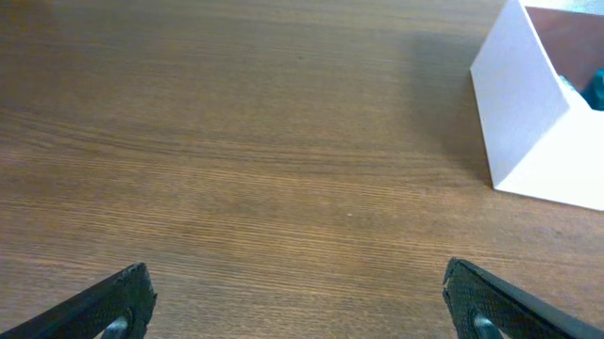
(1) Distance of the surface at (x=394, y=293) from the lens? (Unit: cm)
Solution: 20.7 centimeters
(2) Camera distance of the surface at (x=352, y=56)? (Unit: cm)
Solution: 38.9 centimeters
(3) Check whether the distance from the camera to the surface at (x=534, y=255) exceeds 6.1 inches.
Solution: yes
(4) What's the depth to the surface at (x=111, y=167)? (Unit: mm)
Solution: 265 millimeters
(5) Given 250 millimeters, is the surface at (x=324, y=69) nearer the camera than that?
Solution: no
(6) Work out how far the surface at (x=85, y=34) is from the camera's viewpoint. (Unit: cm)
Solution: 40.1 centimeters
